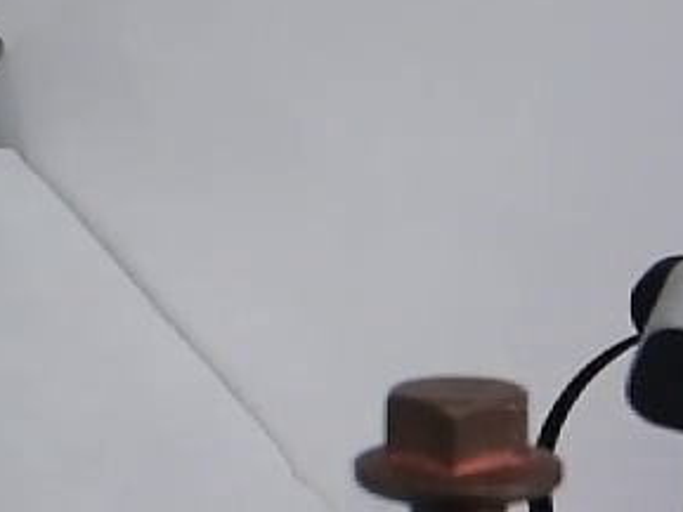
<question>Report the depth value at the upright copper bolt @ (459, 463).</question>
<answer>Close to 0.103 m.</answer>
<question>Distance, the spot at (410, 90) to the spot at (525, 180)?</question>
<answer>They're about 0.094 m apart.</answer>
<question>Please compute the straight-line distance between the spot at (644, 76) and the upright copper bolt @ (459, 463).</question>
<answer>About 0.617 m.</answer>
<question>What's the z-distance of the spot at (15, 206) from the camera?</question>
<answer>0.799 m from the camera.</answer>
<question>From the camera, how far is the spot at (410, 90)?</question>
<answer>Looks like 0.741 m.</answer>
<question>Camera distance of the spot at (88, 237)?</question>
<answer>0.839 m from the camera.</answer>
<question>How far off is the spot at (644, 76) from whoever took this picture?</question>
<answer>The depth is 0.684 m.</answer>
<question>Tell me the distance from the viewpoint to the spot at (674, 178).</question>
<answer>Depth: 0.684 m.</answer>
